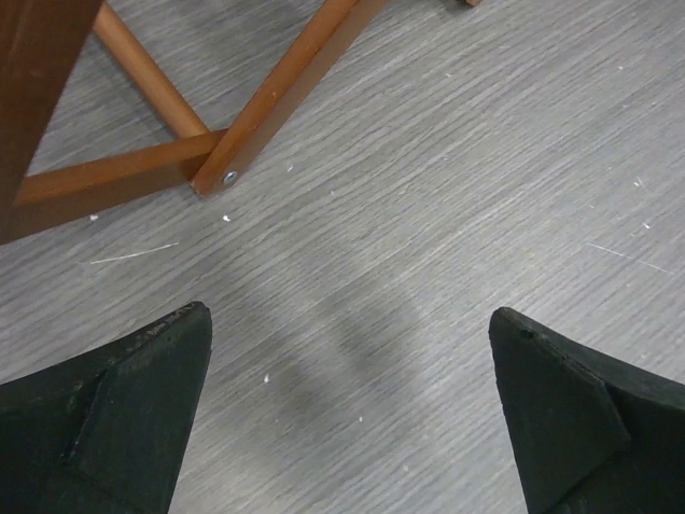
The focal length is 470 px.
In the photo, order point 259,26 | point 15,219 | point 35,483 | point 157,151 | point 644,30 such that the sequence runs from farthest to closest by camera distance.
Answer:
point 644,30 > point 259,26 > point 157,151 > point 15,219 > point 35,483

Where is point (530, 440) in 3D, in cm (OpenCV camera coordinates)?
(4.7, 4.5, 11.3)

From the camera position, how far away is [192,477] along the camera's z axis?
0.196 metres

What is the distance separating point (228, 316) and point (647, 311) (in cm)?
20.4

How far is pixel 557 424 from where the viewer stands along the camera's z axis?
97 mm

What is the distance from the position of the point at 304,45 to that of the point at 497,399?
17.1 centimetres

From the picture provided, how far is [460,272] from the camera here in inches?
8.61

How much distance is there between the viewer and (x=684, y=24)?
24.9cm

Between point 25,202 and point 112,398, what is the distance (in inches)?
2.76

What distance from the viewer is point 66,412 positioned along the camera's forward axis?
7.7 centimetres

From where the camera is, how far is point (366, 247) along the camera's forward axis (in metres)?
0.215

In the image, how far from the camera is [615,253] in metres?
0.228

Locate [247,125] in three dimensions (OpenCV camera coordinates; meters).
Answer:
(-0.035, -0.049, 0.176)

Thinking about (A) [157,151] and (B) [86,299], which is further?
(B) [86,299]

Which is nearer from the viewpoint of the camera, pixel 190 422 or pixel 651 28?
pixel 190 422

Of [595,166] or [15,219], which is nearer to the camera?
[15,219]

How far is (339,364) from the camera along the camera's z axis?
20.8 cm

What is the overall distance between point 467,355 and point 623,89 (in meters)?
0.163

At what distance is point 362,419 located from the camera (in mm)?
206

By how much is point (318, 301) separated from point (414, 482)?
0.300 ft

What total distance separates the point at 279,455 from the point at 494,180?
0.162m

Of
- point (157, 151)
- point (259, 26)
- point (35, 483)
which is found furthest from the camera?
point (259, 26)

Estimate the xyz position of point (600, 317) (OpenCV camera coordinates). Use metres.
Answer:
(0.127, 0.030, 0.224)
